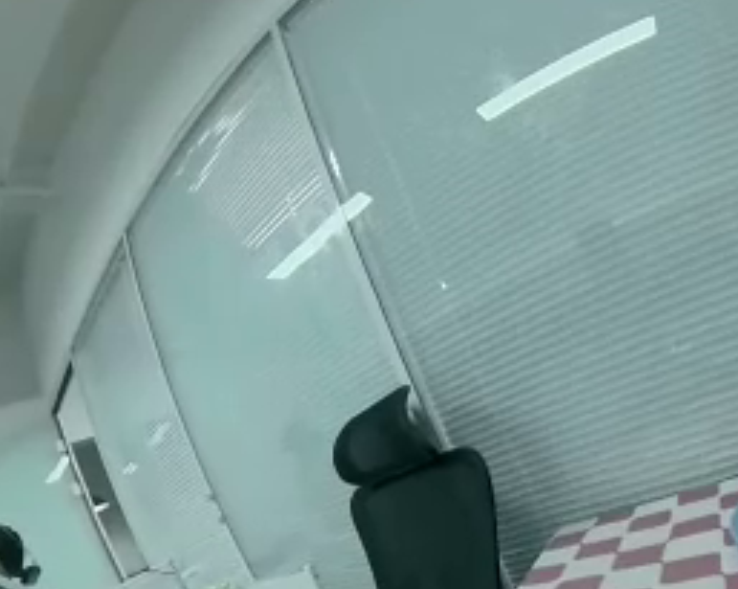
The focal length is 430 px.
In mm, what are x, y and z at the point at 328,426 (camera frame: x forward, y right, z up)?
(1229, -125, -362)

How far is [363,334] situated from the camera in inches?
45.62

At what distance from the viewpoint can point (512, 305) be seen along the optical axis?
921mm

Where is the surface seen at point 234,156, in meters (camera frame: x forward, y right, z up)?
(1.536, -0.440, 0.452)

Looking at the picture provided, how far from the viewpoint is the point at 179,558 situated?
1878 mm

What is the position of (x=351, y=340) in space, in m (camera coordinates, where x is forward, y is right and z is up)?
(1.183, -0.046, -0.117)

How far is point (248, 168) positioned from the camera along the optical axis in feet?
4.865

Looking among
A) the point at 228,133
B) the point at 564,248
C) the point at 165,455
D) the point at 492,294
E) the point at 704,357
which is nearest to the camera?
the point at 704,357

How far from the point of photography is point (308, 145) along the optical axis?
4.265 ft

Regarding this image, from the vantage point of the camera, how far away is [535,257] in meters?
0.896

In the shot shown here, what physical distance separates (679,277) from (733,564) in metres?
0.554

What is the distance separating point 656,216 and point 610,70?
32.8cm

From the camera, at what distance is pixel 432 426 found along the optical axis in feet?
3.350

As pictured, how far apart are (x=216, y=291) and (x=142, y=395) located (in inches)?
29.63

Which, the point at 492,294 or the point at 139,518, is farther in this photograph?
the point at 139,518

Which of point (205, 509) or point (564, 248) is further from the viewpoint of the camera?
point (205, 509)

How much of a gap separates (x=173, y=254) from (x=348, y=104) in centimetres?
89.7

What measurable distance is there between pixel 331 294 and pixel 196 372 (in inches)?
28.81

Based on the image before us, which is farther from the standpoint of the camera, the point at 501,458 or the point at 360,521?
the point at 360,521

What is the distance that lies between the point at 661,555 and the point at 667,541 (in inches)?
1.83

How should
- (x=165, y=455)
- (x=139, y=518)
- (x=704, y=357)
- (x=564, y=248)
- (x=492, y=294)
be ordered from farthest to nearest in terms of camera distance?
(x=139, y=518), (x=165, y=455), (x=492, y=294), (x=564, y=248), (x=704, y=357)

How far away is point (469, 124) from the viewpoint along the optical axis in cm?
101.6

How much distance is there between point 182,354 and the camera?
171.7cm
